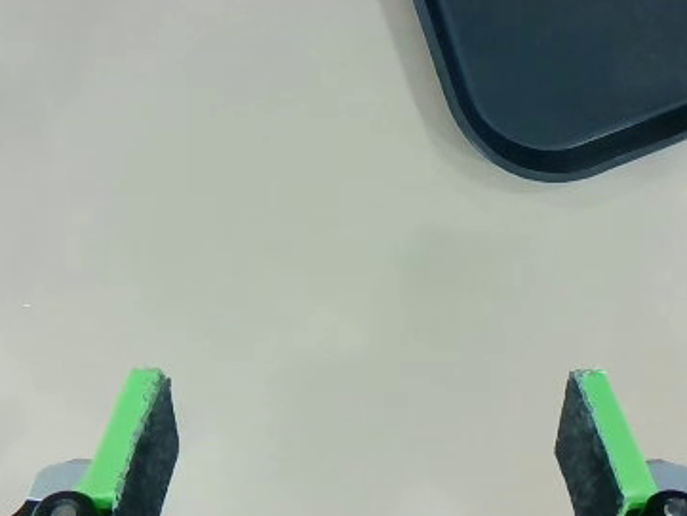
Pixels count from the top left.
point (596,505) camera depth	106 mm
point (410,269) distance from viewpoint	343 mm
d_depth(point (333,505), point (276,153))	60 mm
